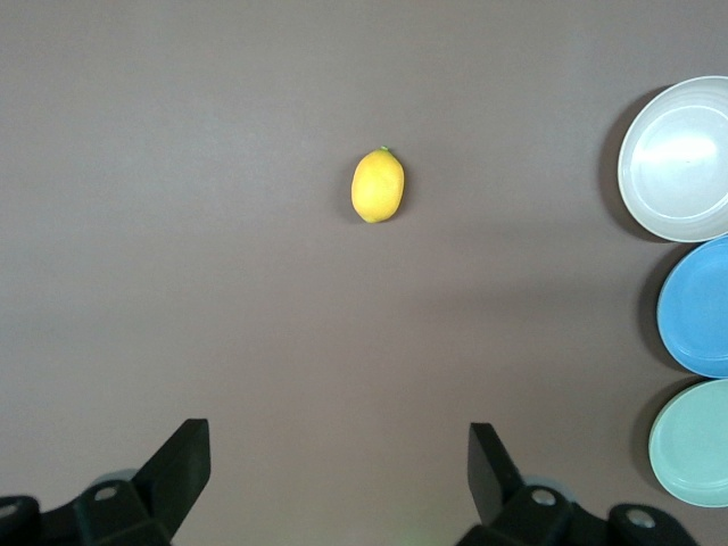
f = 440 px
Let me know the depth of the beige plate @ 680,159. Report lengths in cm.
About 54.9 cm.
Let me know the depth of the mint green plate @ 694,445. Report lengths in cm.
About 61.6 cm.
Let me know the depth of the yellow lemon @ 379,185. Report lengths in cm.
About 51.5 cm.
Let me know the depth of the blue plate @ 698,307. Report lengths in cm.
About 58.5 cm.
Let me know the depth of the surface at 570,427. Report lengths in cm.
About 62.9 cm.
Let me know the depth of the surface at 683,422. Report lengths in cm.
About 61.0 cm.
